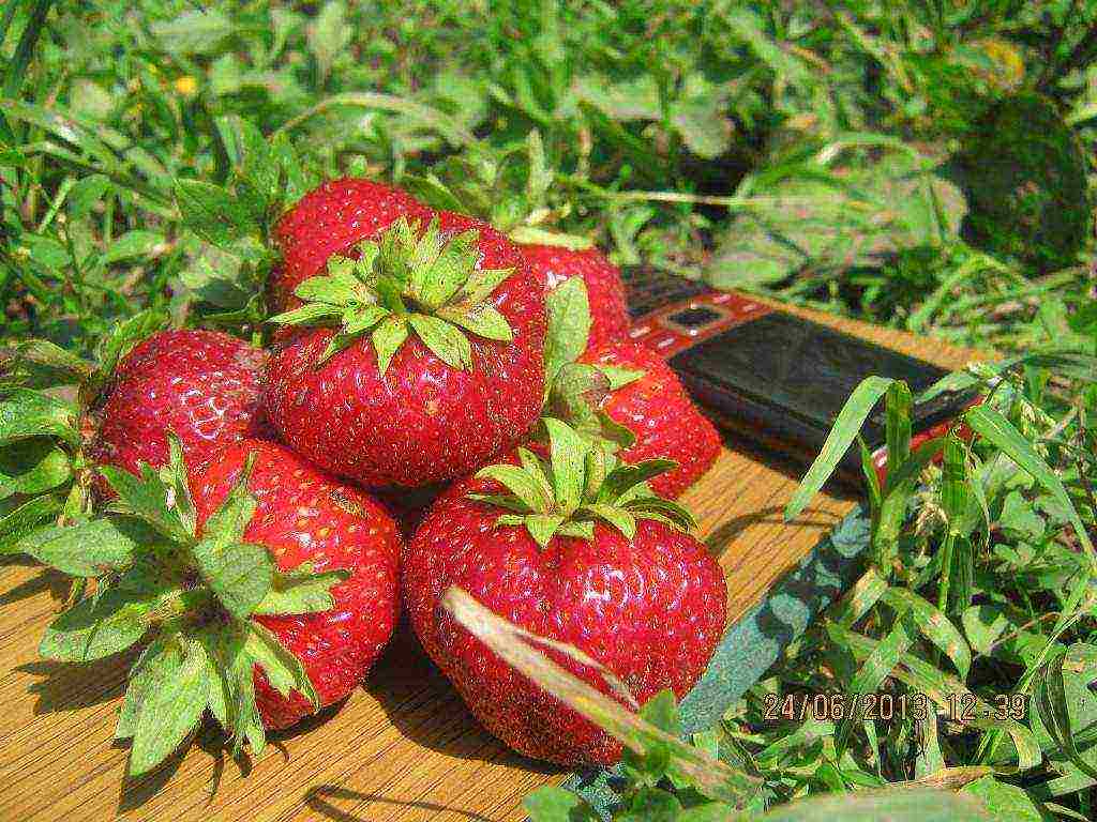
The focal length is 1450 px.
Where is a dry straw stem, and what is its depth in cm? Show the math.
Pixel: (595, 699)
Endpoints: (441, 598), (748, 801)
Apparent size = sqrt((748 - 441)^2 + (801 - 598)^2) = 368 px
True size ≈ 4.6 cm
Depth = focal length * true size / apparent size = 1450 * 4.6 / 368 = 18.1 cm
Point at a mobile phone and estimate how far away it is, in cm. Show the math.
Pixel: (775, 368)
Endpoints: (630, 309), (940, 435)
Apparent size = sqrt((940 - 630)^2 + (435 - 309)^2) = 335 px
True size ≈ 7.1 cm
Depth = focal length * true size / apparent size = 1450 * 7.1 / 335 = 30.7 cm
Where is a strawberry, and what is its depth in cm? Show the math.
Pixel: (226, 593)
Endpoints: (48, 629), (397, 563)
Apparent size = sqrt((397 - 48)^2 + (629 - 563)^2) = 355 px
True size ≈ 5.0 cm
Depth = focal length * true size / apparent size = 1450 * 5.0 / 355 = 20.4 cm
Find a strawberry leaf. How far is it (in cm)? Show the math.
Pixel: (169, 704)
Endpoints: (138, 775), (195, 642)
Apparent size = sqrt((195 - 138)^2 + (775 - 642)^2) = 145 px
True size ≈ 2.0 cm
Depth = focal length * true size / apparent size = 1450 * 2.0 / 145 = 20.0 cm
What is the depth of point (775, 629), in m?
0.247
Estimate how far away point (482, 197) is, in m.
0.279
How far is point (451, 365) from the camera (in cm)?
21.6
